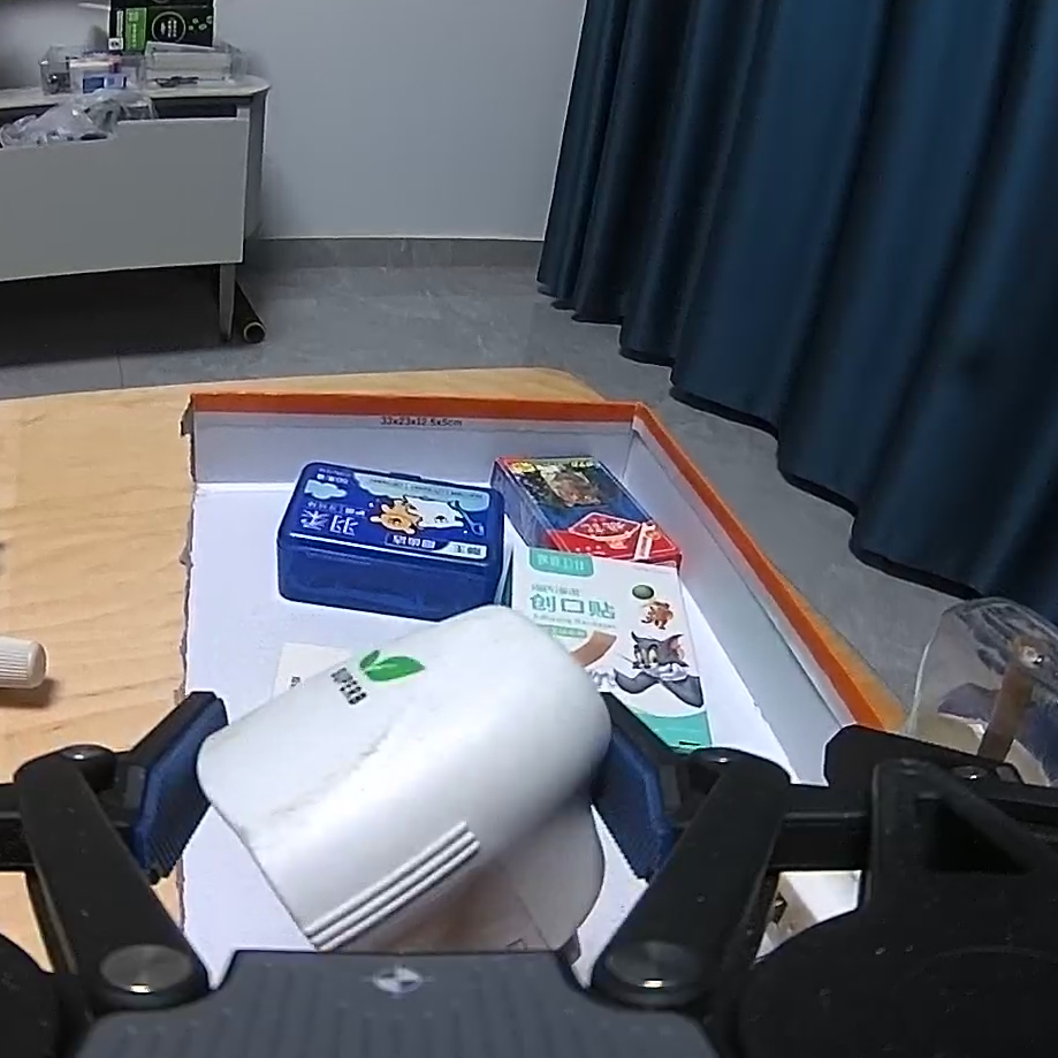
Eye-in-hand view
Please state whether the blue tin at pixel (390, 537) is down or up from the white plastic plug-in heater in the image frame. Answer: up
If the gripper fingers can only open to 90mm, is the blue tin at pixel (390, 537) narrow enough to fit between them? Answer: Yes
For the white plastic plug-in heater to end up at the plaster box at pixel (621, 640), does it shift right or left? Answer: right
Relative to the blue tin at pixel (390, 537), is the white plastic plug-in heater closer to or farther from the camera? Answer: closer
Which way across the photo must the plaster box at pixel (621, 640) be dragged so that it reaches the blue tin at pixel (390, 537)? Answer right or left. Answer: left
As the image shows it, is the blue tin at pixel (390, 537) left or right of the red card pack? Answer: left
The plaster box at pixel (621, 640) is staying where it is; to get the white plastic plug-in heater there, must it go farther from the camera or closer to it? Answer: farther
